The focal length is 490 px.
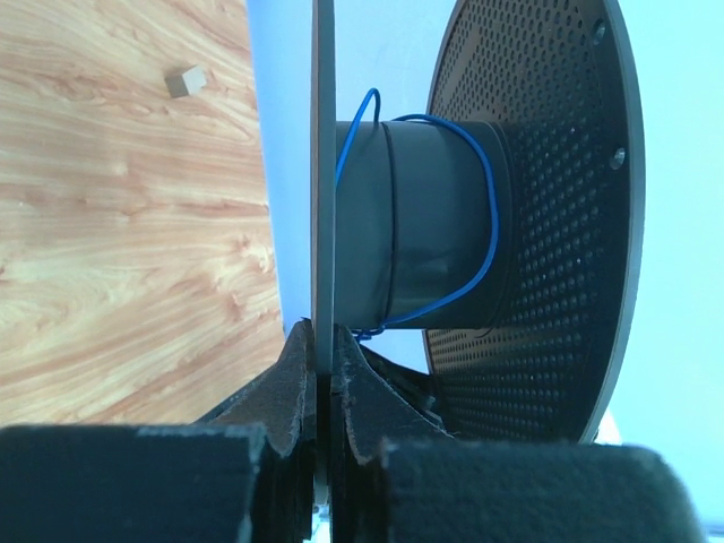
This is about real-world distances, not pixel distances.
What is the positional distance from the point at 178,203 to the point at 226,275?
0.450ft

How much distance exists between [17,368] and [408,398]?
304 millimetres

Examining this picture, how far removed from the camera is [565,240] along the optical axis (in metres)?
0.136

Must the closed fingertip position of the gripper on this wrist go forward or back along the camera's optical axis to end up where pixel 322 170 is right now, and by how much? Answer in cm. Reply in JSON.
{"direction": "back", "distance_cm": 5.1}

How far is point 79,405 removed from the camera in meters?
0.405

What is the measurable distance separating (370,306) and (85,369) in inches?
14.05

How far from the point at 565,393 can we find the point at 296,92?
2.740ft

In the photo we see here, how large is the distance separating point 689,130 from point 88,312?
0.802 meters

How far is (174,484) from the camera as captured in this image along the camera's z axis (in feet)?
0.099

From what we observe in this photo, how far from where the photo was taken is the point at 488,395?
0.590ft

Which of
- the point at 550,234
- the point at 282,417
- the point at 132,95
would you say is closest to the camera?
the point at 282,417

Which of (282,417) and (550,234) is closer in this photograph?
(282,417)

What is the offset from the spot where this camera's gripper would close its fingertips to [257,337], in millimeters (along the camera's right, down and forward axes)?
(-151, 84, 599)

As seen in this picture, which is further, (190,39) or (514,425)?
(190,39)

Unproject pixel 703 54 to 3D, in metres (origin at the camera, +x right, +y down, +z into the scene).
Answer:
(0.467, -0.298, 0.701)

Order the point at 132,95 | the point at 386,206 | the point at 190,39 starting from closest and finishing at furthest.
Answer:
the point at 386,206
the point at 132,95
the point at 190,39

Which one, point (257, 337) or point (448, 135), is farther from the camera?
point (257, 337)

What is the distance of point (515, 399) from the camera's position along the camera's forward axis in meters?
0.163

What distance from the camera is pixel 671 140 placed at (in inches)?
28.54

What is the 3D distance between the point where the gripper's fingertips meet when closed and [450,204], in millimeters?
62

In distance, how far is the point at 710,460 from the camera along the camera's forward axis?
0.778 metres

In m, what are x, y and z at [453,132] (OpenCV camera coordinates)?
(0.033, -0.051, 0.184)

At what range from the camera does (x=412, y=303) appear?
0.559 feet

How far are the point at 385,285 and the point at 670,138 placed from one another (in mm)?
733

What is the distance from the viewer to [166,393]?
522 mm

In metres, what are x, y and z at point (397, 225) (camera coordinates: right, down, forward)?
(0.011, -0.015, 0.164)

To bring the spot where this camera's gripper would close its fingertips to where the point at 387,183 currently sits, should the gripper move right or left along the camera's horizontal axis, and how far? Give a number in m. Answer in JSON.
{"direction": "right", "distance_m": 0.020}
